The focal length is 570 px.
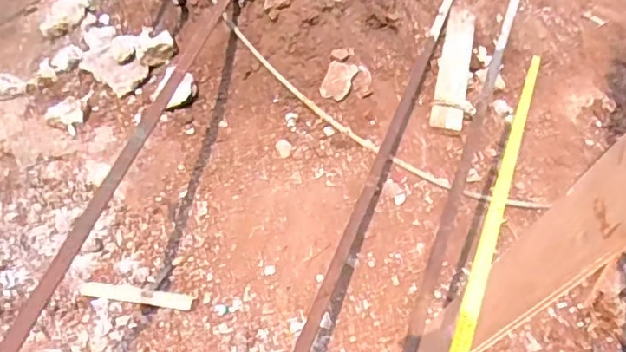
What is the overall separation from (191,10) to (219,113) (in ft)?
1.671

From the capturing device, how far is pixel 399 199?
6.044ft

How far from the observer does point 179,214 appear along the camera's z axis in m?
1.889

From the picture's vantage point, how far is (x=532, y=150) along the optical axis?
197.4 centimetres

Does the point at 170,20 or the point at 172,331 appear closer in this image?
the point at 172,331

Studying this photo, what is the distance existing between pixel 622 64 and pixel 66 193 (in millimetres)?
2201

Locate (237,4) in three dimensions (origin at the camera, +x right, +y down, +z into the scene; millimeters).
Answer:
(-283, -639, 2117)

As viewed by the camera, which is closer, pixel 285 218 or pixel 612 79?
pixel 285 218

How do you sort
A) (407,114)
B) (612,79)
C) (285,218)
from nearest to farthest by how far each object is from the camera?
(285,218)
(407,114)
(612,79)

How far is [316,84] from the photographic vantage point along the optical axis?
2.084 metres

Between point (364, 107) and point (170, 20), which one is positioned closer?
point (364, 107)

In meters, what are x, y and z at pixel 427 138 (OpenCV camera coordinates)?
(0.399, -0.132, 1.988)

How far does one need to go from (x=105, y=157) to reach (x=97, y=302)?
1.740 ft

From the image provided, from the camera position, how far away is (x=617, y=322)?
151.9 centimetres

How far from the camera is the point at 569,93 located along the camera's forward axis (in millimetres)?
2125

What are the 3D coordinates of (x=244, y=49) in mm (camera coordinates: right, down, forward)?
(-258, -471, 2121)

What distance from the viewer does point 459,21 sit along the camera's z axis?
233.2 centimetres

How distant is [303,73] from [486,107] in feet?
2.255

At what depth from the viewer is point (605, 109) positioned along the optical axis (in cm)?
209.9

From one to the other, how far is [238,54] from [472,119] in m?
0.892

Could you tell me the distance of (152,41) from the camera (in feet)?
7.350

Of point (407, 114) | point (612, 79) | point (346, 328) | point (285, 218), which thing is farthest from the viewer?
point (612, 79)

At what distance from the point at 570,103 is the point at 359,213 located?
0.984 m
